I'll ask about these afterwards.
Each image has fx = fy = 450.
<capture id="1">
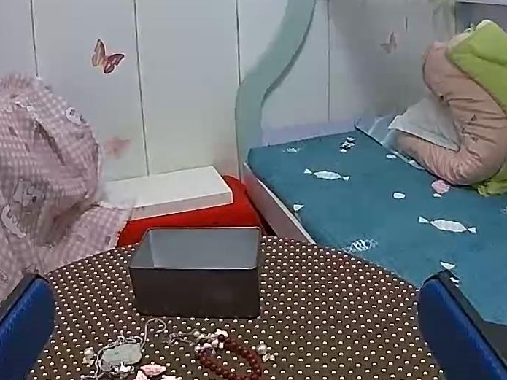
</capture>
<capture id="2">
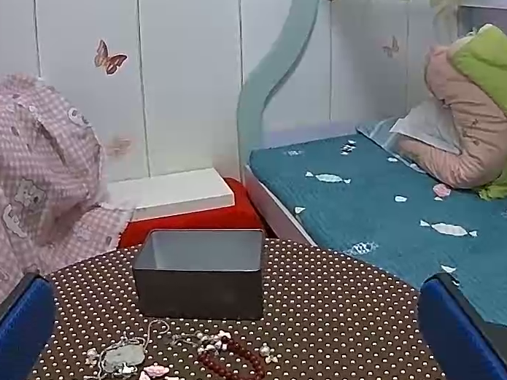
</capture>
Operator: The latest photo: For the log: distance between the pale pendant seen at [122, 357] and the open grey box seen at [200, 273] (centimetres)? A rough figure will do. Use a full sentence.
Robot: The straight-line distance between the pale pendant seen at [122, 357] and the open grey box seen at [200, 273] is 12 cm.
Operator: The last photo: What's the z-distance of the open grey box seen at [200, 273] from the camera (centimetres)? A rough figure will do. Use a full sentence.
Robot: In camera coordinates, the open grey box seen at [200, 273] has a depth of 47 cm.
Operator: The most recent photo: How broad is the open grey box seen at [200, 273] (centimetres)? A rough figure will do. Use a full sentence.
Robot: Width-wise, the open grey box seen at [200, 273] comes in at 14 cm.
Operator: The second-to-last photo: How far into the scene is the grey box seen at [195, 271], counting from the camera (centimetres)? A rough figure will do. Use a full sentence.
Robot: The grey box seen at [195, 271] sits 47 cm from the camera.
